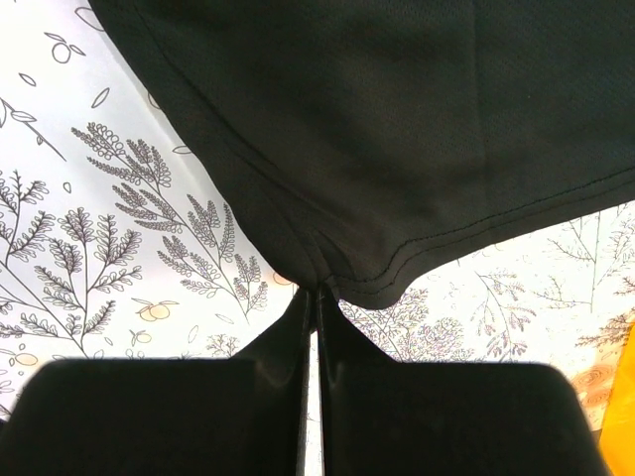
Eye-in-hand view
- stitched hem pixel: (417,260)
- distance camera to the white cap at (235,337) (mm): Not found
